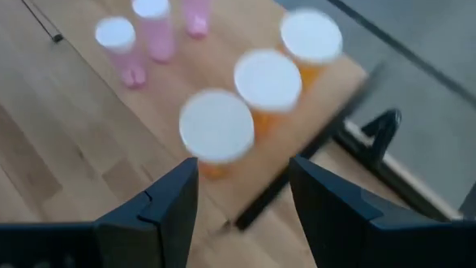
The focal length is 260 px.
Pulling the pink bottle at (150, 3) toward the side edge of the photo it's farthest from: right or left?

right

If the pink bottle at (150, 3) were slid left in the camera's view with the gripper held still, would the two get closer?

no

